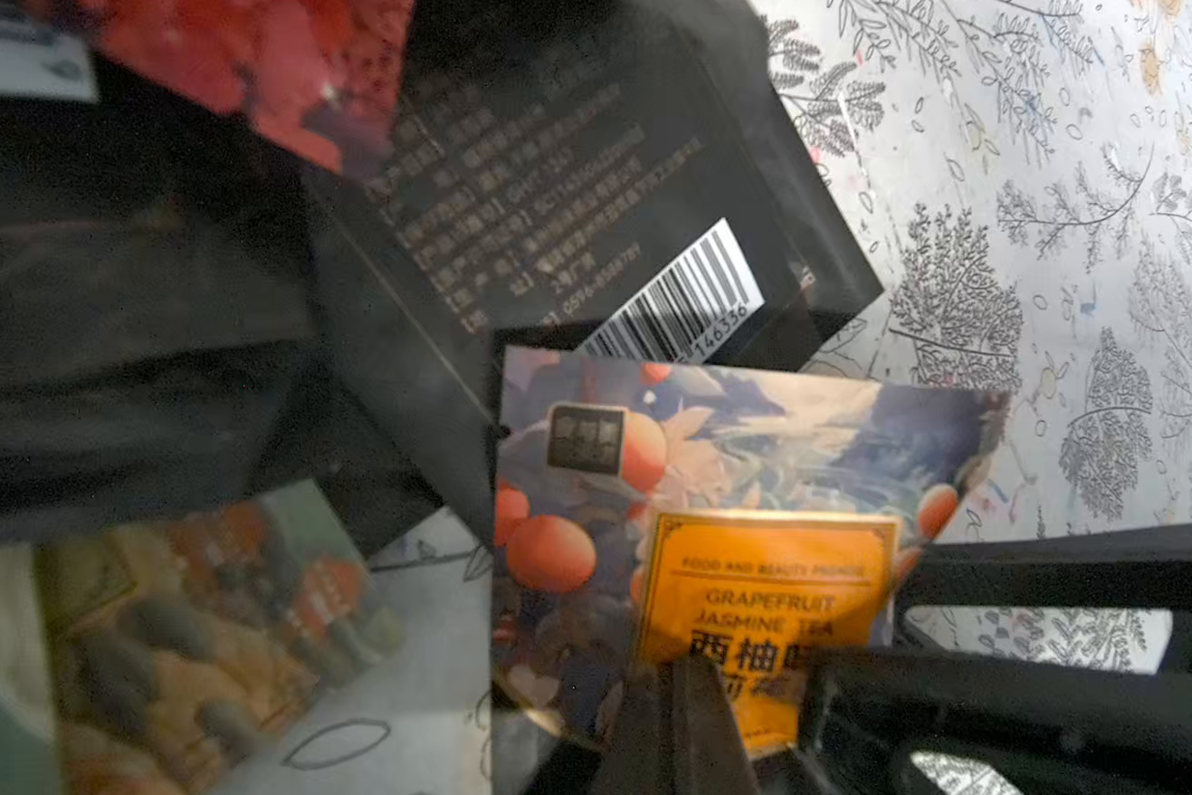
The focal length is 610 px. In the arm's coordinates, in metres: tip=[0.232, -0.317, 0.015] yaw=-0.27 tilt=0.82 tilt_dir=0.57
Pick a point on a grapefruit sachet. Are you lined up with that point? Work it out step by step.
Grapefruit sachet: pixel (732, 474)
Going straight down, the gripper lands at: (642, 678)
Offset right in the image ≈ -0.001 m
Offset up in the image ≈ 0.032 m
Image right, in the arm's axes = (cos(yaw), sin(yaw)) = (cos(-0.27), sin(-0.27)) = (0.964, -0.267)
Image up, in the arm's axes = (-sin(yaw), cos(yaw)) = (0.267, 0.964)
Move = offset right * image right + offset up * image up = -0.001 * (0.964, -0.267) + 0.032 * (0.267, 0.964) = (0.008, 0.031) m
Goal = tip + move = (0.232, -0.317) + (0.008, 0.031) = (0.240, -0.286) m
Distance to move = sqrt(0.008^2 + 0.031^2) = 0.032 m
Lined up (within 0.02 m)? 0.032 >= 0.02, so no
